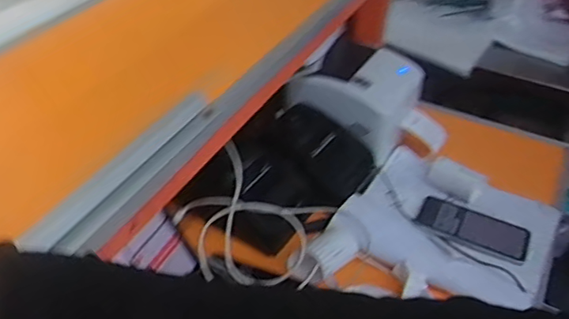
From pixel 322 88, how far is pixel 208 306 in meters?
0.66

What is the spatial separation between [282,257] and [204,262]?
0.12m

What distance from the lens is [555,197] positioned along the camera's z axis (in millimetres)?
1698

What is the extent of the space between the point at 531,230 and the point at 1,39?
0.81 metres

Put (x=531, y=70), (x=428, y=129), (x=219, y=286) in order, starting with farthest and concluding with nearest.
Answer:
1. (x=531, y=70)
2. (x=428, y=129)
3. (x=219, y=286)

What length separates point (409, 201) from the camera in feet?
3.03

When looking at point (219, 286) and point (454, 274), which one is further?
point (454, 274)

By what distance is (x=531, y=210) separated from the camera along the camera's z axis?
2.963 feet

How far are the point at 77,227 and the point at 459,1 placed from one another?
1.17 metres

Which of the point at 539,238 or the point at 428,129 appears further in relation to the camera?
the point at 428,129

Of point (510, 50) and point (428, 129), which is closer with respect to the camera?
point (428, 129)

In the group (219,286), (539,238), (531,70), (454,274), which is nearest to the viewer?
(219,286)

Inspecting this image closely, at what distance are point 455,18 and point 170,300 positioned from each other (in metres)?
1.29

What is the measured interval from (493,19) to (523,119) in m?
0.30

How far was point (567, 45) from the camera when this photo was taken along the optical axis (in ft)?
4.45

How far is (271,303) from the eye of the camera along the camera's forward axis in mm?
316

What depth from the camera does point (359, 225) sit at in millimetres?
815

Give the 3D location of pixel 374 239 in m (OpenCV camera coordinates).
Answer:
(0.132, 0.118, 0.810)

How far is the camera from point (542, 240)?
874 millimetres

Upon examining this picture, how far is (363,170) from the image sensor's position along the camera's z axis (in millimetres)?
938

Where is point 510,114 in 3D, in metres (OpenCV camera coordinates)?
(0.626, -0.123, 1.520)

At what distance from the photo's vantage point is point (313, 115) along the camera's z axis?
96.1 centimetres

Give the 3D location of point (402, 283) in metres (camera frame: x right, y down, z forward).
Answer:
(0.170, 0.178, 0.791)
